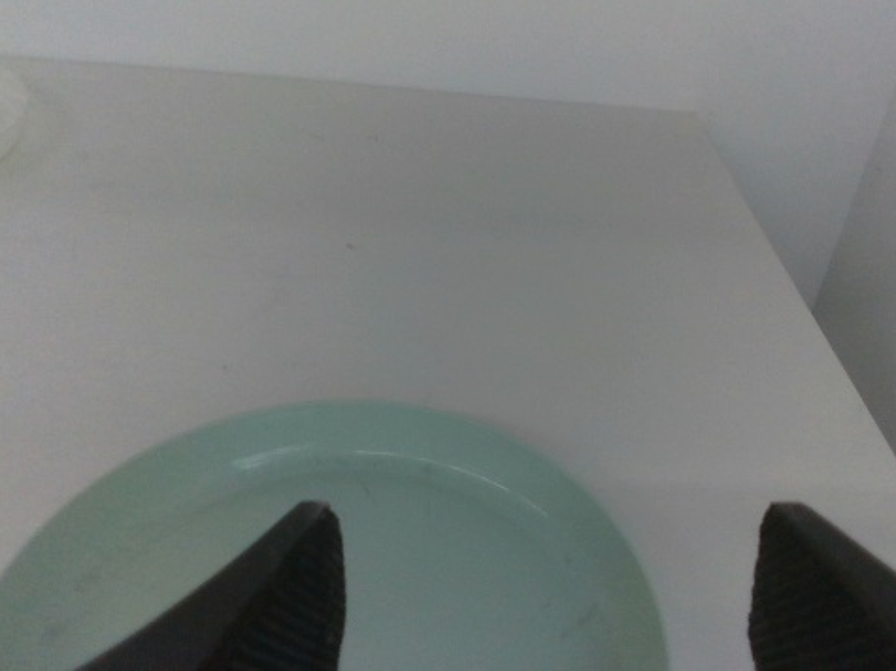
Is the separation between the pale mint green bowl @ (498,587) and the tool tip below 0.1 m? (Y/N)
N.
